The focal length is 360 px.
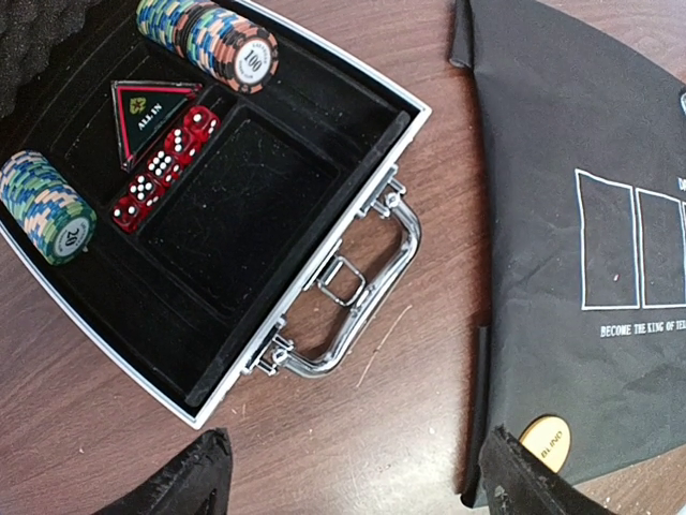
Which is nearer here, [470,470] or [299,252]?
[299,252]

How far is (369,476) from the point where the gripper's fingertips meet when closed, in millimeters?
121

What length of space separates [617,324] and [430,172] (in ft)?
0.57

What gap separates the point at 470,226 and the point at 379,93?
0.09 metres

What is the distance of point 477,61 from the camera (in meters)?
0.21

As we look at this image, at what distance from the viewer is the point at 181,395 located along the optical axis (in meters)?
0.16

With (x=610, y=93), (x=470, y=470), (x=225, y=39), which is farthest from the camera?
(x=610, y=93)

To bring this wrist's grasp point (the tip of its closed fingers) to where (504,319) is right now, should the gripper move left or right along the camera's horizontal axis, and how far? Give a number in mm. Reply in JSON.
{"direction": "right", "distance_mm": 83}

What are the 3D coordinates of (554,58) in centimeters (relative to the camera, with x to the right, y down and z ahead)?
(15.8, -16.4, 22.0)

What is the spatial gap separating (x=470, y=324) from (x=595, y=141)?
0.17 m

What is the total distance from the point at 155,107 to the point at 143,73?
3.6 cm

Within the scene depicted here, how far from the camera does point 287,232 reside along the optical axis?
0.629ft

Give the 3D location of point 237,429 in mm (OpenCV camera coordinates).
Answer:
(-66, 93, 185)

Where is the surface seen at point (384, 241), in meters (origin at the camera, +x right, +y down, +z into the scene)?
(0.017, -0.014, 0.202)

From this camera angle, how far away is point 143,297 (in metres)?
0.18

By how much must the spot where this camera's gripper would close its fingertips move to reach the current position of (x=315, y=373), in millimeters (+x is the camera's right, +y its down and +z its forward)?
(-20, 3, 87)

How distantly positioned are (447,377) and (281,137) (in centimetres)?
16.7

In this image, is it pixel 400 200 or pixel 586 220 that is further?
pixel 586 220

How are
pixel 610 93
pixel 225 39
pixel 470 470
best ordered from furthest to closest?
pixel 610 93
pixel 470 470
pixel 225 39

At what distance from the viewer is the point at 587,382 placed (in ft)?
0.66

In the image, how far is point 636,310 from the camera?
0.698 ft

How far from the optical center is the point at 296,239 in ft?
0.54

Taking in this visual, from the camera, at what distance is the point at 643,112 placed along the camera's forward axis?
0.23 meters

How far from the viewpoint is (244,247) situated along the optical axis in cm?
18.9

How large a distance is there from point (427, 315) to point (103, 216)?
193mm

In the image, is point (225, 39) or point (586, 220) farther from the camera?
point (586, 220)

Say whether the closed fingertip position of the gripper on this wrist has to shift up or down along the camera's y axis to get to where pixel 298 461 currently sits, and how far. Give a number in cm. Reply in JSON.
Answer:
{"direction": "down", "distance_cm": 6.0}
